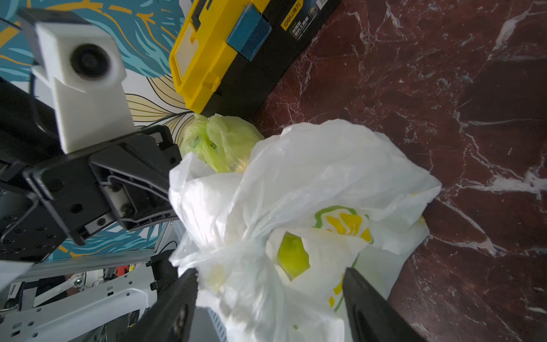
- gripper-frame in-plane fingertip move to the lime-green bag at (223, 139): 88 millimeters left; 27 millimeters down
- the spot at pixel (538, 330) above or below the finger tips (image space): below
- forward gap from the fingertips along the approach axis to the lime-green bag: 279 millimeters
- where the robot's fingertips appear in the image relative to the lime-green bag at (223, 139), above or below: below
